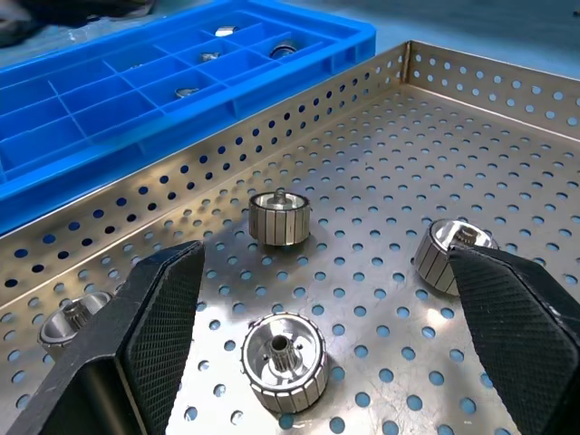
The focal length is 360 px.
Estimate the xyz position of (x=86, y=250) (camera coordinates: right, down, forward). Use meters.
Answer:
(-0.126, 0.019, 0.222)

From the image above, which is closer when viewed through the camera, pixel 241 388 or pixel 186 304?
pixel 186 304

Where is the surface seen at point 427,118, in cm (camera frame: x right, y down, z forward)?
(11.9, -8.6, 29.8)

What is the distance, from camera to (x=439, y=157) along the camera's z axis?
260mm

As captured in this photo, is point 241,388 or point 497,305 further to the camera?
point 241,388

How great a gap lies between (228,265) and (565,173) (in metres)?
0.226

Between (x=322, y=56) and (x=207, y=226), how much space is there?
0.158 m

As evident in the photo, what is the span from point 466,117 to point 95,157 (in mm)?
278

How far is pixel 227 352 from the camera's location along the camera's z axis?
0.172 m

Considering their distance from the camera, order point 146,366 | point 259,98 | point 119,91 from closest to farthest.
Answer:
1. point 146,366
2. point 259,98
3. point 119,91

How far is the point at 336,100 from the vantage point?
0.987 feet

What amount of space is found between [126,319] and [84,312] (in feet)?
0.423

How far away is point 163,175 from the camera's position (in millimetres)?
232

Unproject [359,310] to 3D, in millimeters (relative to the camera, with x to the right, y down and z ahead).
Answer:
(37, 46, 182)

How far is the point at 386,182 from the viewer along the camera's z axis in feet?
0.809

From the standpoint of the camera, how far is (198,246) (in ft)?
0.313

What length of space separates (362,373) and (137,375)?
0.123 metres

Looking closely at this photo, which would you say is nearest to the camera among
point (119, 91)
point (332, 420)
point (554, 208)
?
point (332, 420)

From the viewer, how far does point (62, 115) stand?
329 mm

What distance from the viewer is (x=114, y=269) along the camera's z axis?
0.217 m

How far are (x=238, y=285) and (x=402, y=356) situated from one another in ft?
0.304

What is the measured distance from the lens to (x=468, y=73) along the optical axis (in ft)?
0.965

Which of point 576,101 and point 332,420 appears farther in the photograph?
point 576,101
